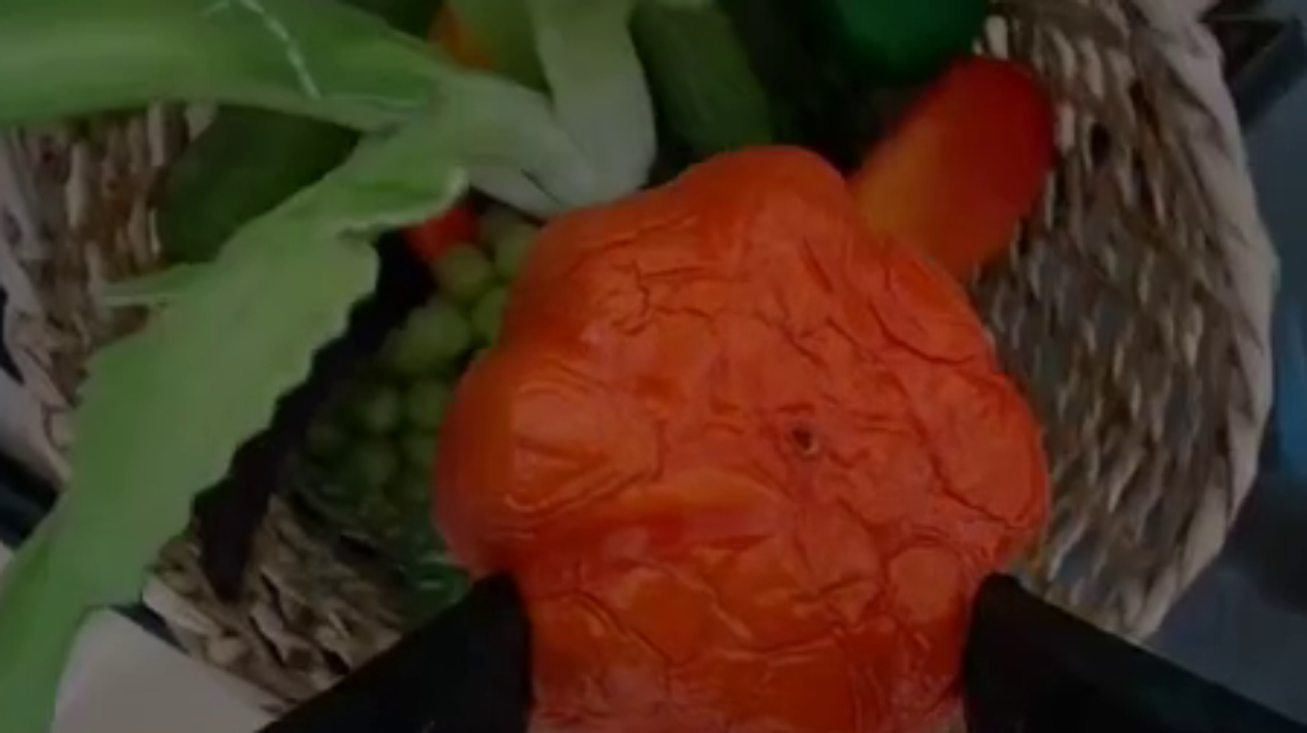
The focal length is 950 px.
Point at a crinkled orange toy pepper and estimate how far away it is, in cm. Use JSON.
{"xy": [743, 478], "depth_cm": 10.0}
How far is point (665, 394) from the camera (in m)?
0.101
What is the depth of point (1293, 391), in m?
1.692
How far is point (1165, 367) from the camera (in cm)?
25.4
